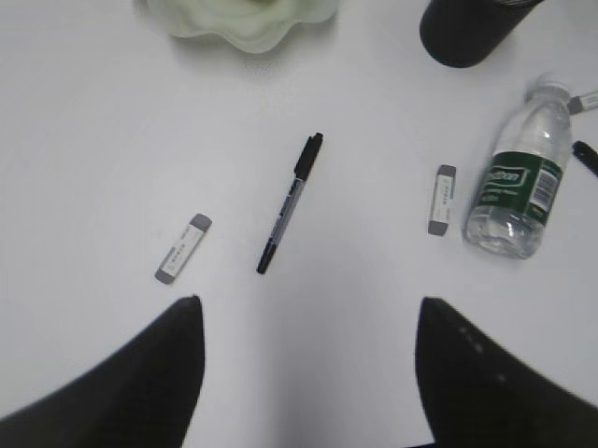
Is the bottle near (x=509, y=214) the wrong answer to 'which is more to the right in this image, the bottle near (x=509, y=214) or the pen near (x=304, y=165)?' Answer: no
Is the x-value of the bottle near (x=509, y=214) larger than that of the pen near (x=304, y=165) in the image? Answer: yes
